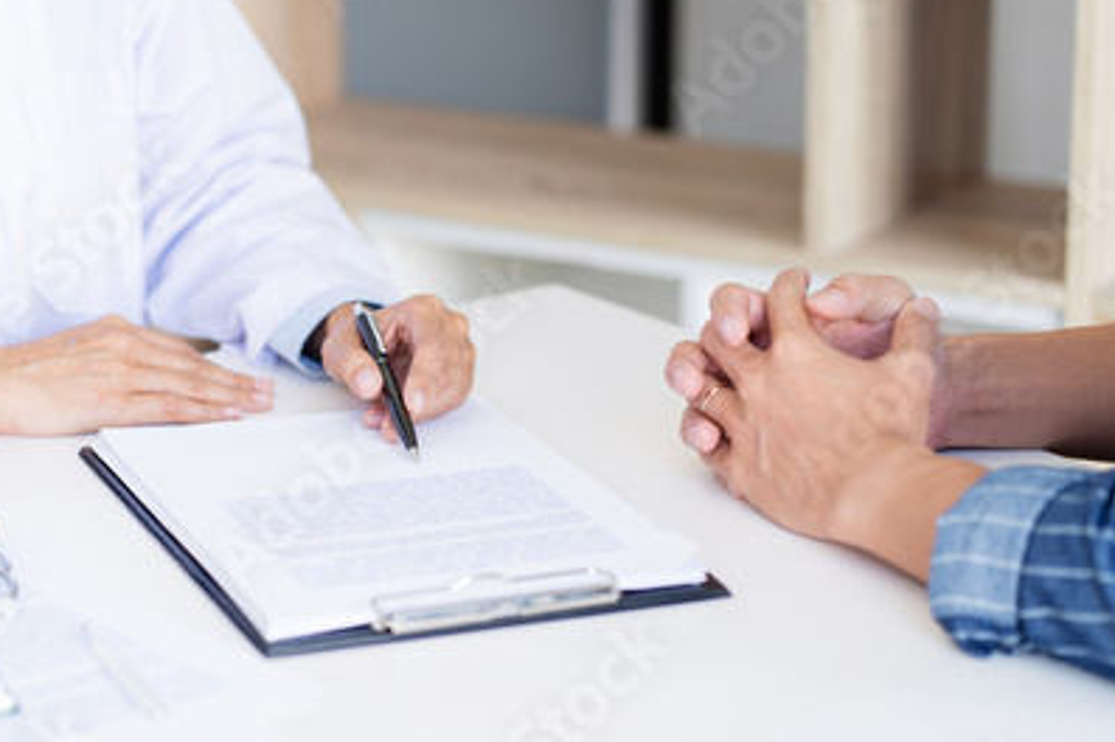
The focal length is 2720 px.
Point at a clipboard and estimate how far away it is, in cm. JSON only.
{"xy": [428, 605], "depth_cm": 120.2}
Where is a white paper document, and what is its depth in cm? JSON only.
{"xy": [380, 512], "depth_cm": 129.9}
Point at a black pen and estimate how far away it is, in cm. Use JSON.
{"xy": [388, 378], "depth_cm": 145.7}
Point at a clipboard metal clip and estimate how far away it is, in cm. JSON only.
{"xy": [495, 600], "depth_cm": 121.1}
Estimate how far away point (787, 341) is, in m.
1.381
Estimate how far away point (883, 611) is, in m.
1.231
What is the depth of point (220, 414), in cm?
148.3
